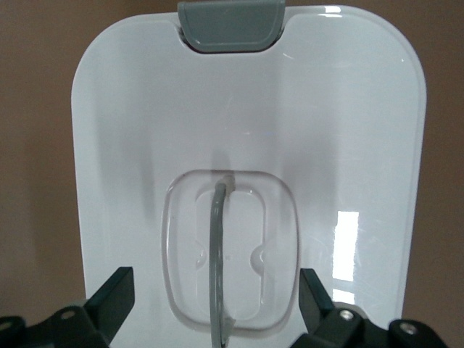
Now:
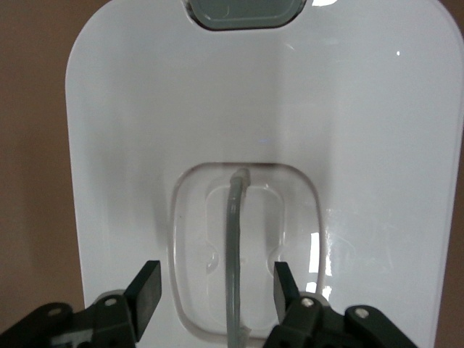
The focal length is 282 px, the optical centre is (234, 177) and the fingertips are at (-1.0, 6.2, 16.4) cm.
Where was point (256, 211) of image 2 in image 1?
[240, 213]
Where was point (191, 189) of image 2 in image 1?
[183, 193]
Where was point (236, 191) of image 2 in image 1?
[220, 195]
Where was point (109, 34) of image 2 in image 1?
[111, 53]
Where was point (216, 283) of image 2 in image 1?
[204, 278]
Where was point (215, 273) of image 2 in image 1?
[203, 269]
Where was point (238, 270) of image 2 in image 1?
[220, 268]
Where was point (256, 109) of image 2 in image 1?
[241, 123]
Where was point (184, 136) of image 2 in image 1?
[177, 146]
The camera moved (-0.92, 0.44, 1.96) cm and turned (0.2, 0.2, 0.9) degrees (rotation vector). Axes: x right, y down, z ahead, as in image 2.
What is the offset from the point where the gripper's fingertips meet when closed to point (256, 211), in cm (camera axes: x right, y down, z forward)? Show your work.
In image 1: (240, 213)
Lens distortion: small
With the camera's turn undone = (240, 213) rotated by (-0.2, -0.2, -0.9) degrees = (240, 214)
Shift in x = 240 - 256 = -16 px
Pixels from centre = 240 - 234 = 6 px
Depth = (focal length · move right - pixels from centre · move ahead) / shift = (282 · (-0.92) - 6 · 1.96) / (-16) = (-259.44 - 11.76) / (-16) = -271.2 / (-16) = 16.9 cm
Right of the camera = (x - centre x) · depth / focal length = (256 - 234) · 16.9 / 282 = 1.3 cm
Down from the camera = (y - centre y) · depth / focal length = (211 - 177) · 16.9 / 282 = 2.0 cm
Offset = (right, down, depth) - fingertips = (1.3, 2.0, 16.9) - (-1.0, 6.2, 16.4) = (2.3, -4.2, 0.5) cm
Is that point where the fingertips would close? no
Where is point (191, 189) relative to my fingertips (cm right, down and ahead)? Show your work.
In image 1: (183, 193)
Lens distortion: small
With the camera's turn undone = (183, 193) rotated by (-0.2, -0.2, -0.9) degrees = (182, 195)
Shift in x = 182 - 191 = -9 px, too small to triangulate
Estimated depth ≈ 16.9 cm
Right of the camera = (x - centre x) · depth / focal length = (191 - 234) · 16.9 / 282 = -2.6 cm
Down from the camera = (y - centre y) · depth / focal length = (189 - 177) · 16.9 / 282 = 0.7 cm
Offset = (right, down, depth) - fingertips = (-2.6, 0.7, 16.9) - (-1.0, 6.2, 16.4) = (-1.6, -5.5, 0.5) cm
Is that point where the fingertips would close? no
